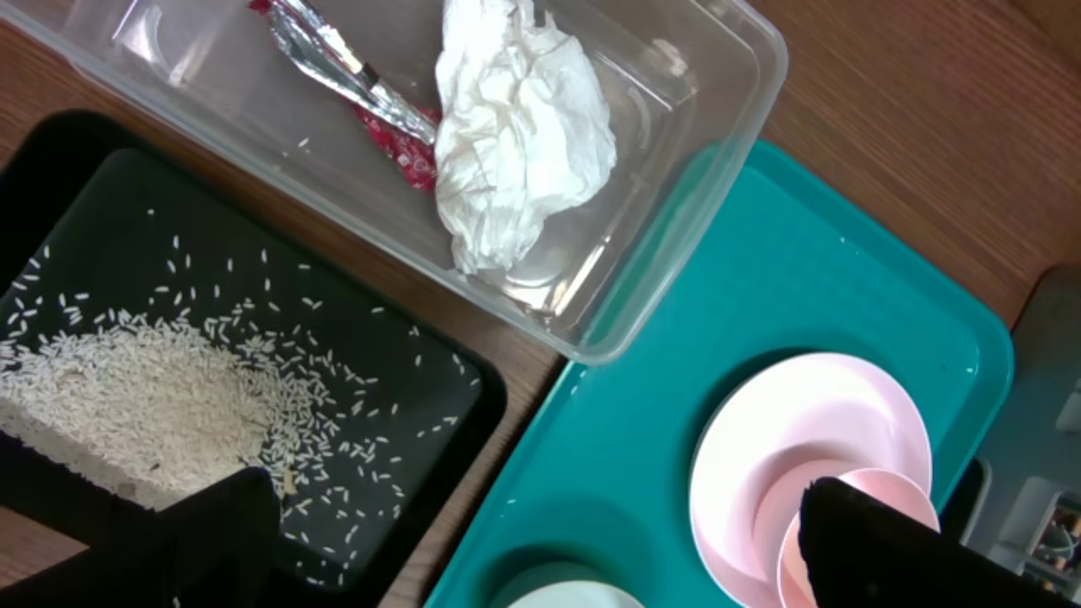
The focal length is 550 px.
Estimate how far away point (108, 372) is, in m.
0.304
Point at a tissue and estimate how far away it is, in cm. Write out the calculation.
Pixel: (524, 137)
Edge pixels: (436, 136), (613, 136)
Span in pixels = 613 - 436 = 177 px
Real span ≈ 10.1 cm
Distance from the camera = focal length · real span / span in pixels = 550 · 10.1 / 177 = 31.4 cm
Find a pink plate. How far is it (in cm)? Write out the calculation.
Pixel: (823, 407)
Edge pixels: (697, 542), (900, 389)
Span in pixels = √((900 - 697)² + (542 - 389)²) = 254 px
Real span ≈ 18.1 cm
Distance from the camera = focal length · real span / span in pixels = 550 · 18.1 / 254 = 39.2 cm
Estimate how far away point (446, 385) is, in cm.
34.1
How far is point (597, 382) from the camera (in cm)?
36.1
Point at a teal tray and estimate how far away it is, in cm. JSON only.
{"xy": [801, 281], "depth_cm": 38.5}
